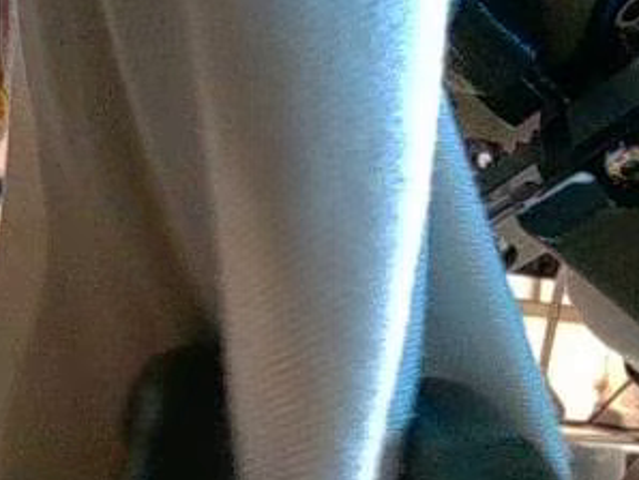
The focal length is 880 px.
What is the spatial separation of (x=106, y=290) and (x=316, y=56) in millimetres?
41

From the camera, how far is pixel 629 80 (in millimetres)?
106

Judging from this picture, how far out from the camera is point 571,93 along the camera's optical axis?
11.3 centimetres

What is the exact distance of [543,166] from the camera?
0.364 feet

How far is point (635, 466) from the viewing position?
29.92 inches

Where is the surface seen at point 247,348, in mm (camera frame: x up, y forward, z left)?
(-8, 66, 6)

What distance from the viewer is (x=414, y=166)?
0.065 metres

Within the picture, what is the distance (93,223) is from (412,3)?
44mm

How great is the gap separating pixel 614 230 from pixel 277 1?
0.207 feet

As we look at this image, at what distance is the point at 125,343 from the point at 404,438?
0.103ft

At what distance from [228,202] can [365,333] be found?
0.047ft

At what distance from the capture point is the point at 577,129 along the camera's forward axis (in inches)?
4.30

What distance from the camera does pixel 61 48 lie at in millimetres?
85

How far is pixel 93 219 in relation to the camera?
0.090 m

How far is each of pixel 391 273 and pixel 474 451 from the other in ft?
0.057

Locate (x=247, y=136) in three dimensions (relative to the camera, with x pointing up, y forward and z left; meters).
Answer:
(0.007, 0.063, 0.005)

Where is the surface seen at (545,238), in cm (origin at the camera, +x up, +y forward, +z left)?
(0.0, 11.1, -2.8)

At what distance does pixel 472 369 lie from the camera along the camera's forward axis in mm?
82
